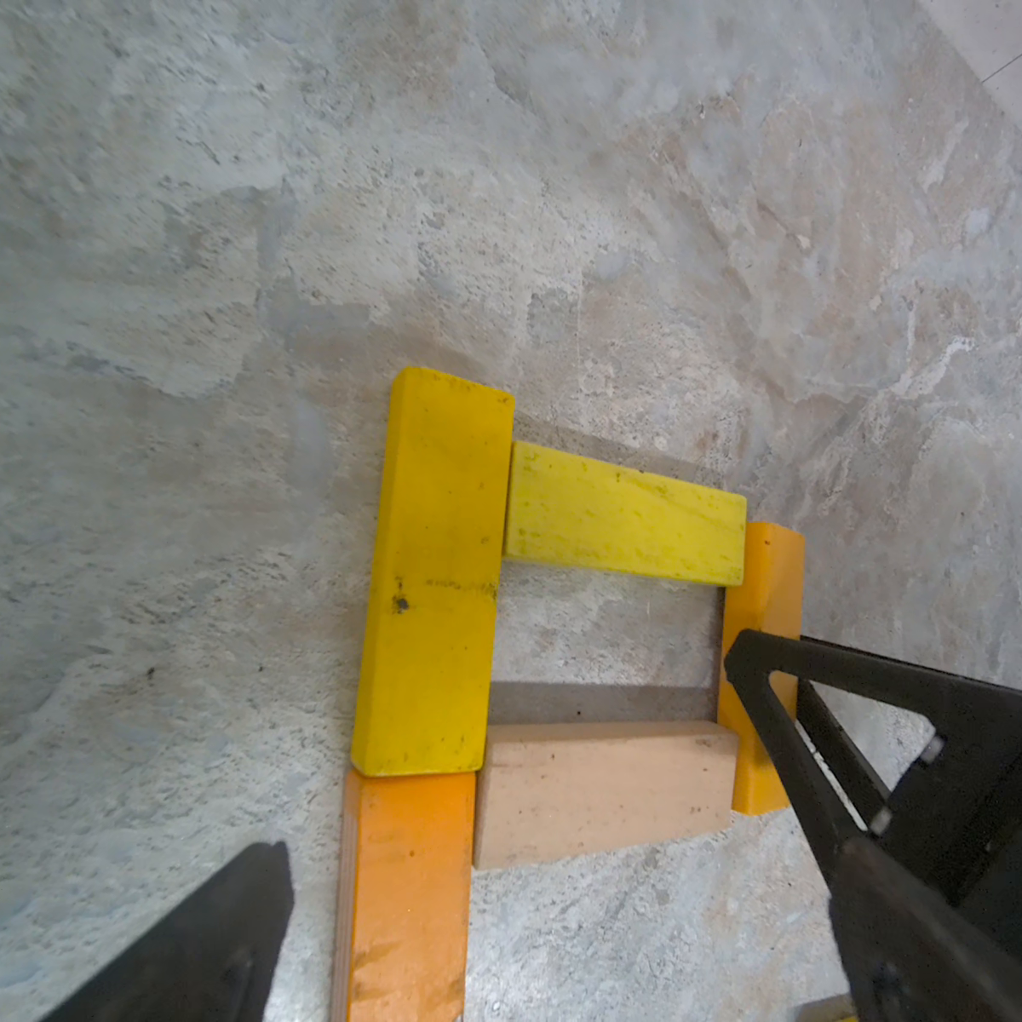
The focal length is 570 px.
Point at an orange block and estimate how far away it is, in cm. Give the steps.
Location: (410, 818)
Endpoints: (338, 893), (469, 901)
Span in the image = √((469 - 338)² + (901 - 893)²) = 131 px
Real span ≈ 3.0 cm
Distance = focal length × real span / span in the image = 570 × 3.0 / 131 = 13.1 cm
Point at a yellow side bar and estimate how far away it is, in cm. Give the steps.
Location: (603, 516)
Endpoints: (619, 570), (633, 470)
Span in the image = √((633 - 619)² + (570 - 470)²) = 101 px
Real span ≈ 2.7 cm
Distance = focal length × real span / span in the image = 570 × 2.7 / 101 = 15.2 cm
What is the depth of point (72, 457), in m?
0.11
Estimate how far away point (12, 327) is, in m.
0.11
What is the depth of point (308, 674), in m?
0.13
